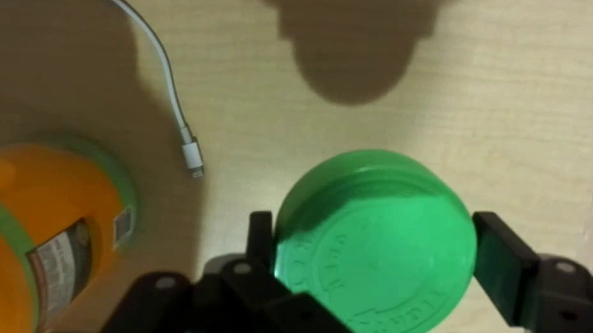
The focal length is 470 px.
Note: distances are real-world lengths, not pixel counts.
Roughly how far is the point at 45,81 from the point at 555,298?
280mm

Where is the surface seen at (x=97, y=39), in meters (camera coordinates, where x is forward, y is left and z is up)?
(0.274, 0.115, 0.074)

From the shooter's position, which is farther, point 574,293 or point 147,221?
point 147,221

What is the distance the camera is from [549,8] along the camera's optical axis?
11.22 inches

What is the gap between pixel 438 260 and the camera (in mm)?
152

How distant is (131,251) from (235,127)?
0.344 ft

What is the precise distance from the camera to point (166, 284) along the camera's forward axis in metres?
0.108

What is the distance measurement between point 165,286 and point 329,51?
205 millimetres

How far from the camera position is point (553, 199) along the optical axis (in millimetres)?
304

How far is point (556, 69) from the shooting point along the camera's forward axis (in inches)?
11.43

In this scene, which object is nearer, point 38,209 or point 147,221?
point 38,209

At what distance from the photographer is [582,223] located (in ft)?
1.009

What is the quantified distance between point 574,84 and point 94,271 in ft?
0.960

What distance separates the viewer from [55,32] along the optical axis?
27.3cm

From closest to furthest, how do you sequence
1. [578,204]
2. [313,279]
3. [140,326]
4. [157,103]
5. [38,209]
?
[140,326], [313,279], [38,209], [157,103], [578,204]

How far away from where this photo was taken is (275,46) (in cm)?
28.0

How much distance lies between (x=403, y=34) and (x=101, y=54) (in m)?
0.178

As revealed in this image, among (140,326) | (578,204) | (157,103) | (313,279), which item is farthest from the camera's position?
(578,204)

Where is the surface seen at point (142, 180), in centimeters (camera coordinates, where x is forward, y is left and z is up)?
(28.9, 9.6, -0.9)

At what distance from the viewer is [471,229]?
0.151m

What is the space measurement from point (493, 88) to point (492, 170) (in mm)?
51

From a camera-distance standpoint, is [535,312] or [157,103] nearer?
[535,312]

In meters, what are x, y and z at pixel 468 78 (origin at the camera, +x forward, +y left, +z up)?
(0.289, -0.104, 0.053)
